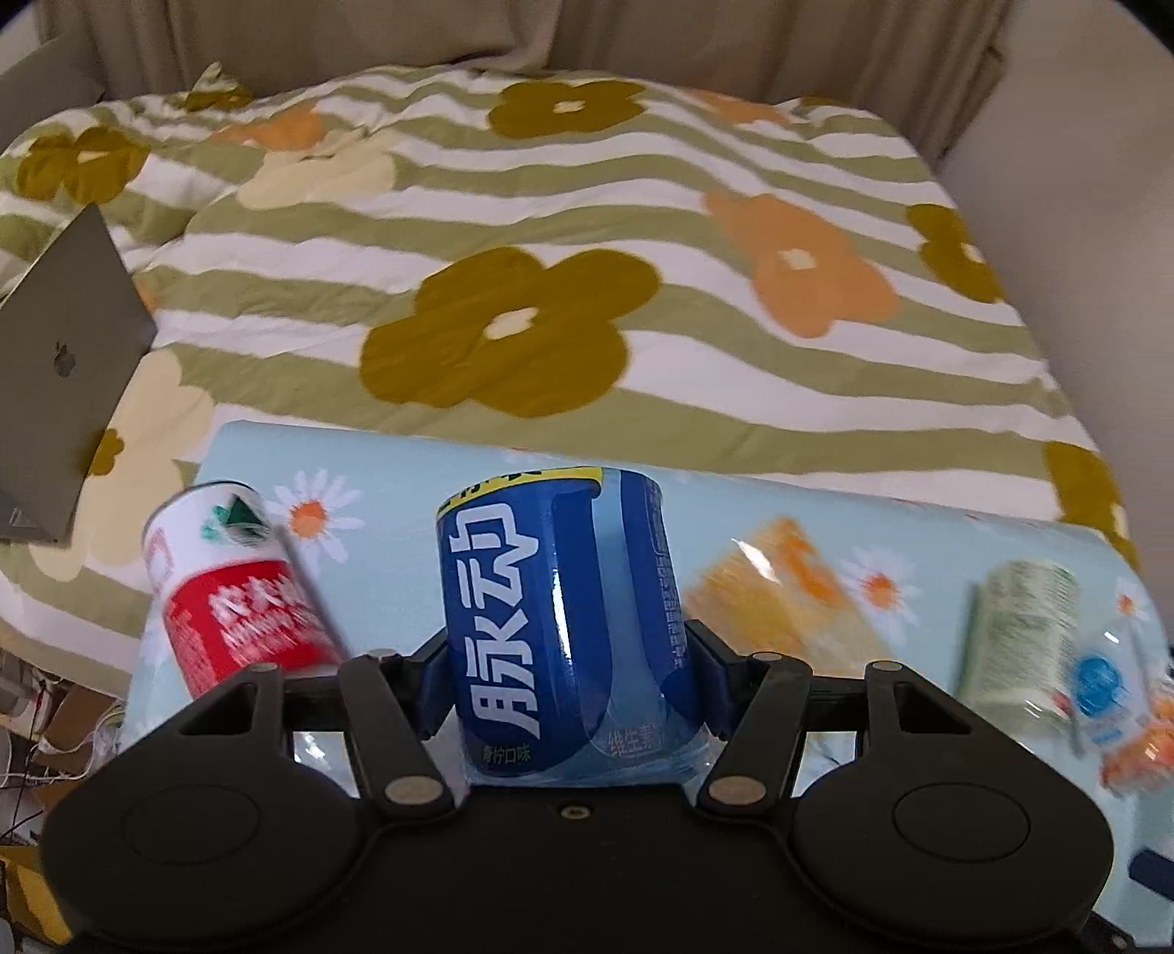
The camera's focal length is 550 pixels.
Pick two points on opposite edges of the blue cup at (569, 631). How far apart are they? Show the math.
Real size ≈ 5.2 cm
Edge pixels: (448, 648), (681, 616)
Apparent size = √((681 − 448)² + (648 − 616)²) = 235 px
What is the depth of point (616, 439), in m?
0.458
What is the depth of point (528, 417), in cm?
46.5
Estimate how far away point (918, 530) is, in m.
0.267
